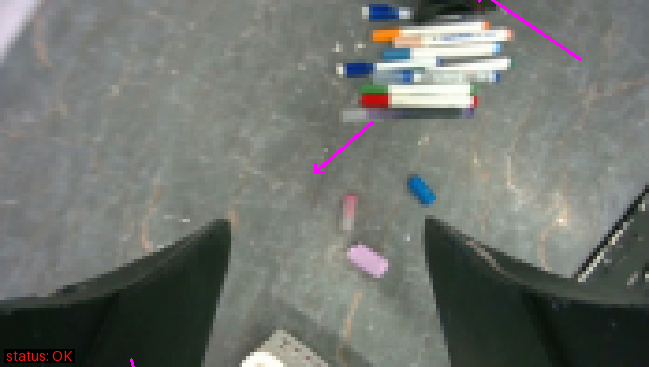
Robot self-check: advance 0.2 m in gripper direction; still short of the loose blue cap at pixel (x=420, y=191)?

no

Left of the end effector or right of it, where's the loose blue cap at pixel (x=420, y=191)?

Going by the photo, right.

